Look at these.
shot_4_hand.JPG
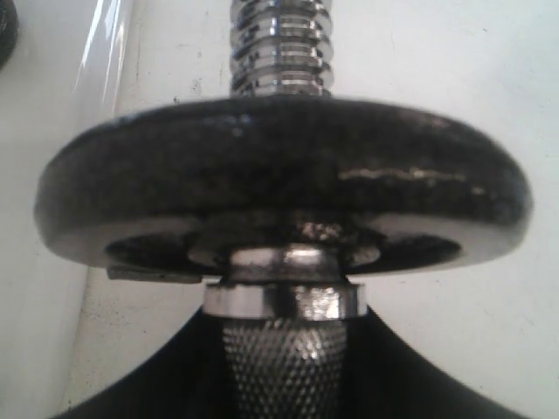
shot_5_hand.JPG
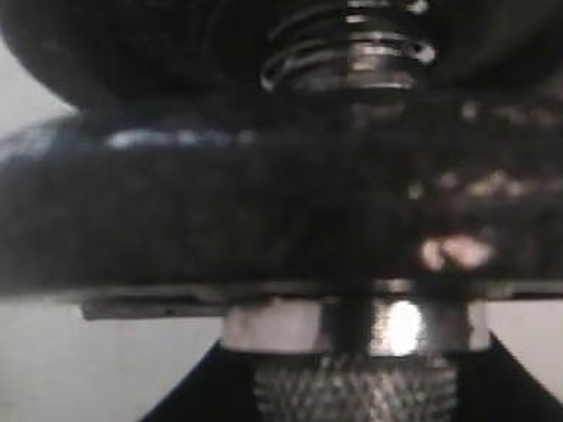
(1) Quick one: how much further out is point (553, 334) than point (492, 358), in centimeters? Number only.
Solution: 9.1
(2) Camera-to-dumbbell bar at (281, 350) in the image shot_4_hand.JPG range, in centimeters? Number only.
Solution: 6.9
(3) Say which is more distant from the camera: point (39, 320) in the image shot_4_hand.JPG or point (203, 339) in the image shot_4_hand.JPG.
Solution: point (39, 320) in the image shot_4_hand.JPG
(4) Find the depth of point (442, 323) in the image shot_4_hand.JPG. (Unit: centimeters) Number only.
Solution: 19.3
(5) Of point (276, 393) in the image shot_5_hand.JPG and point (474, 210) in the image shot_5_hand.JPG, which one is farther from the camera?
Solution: point (276, 393) in the image shot_5_hand.JPG
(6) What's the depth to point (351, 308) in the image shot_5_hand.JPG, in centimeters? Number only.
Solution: 7.2
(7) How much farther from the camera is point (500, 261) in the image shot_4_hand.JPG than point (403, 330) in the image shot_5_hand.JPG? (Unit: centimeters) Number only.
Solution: 13.8
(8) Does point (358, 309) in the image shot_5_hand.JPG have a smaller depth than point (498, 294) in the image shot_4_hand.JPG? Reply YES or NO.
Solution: YES
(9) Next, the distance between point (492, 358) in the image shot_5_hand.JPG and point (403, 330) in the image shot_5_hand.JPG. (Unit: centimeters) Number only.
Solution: 2.2
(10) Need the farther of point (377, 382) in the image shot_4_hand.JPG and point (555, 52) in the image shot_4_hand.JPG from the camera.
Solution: point (555, 52) in the image shot_4_hand.JPG
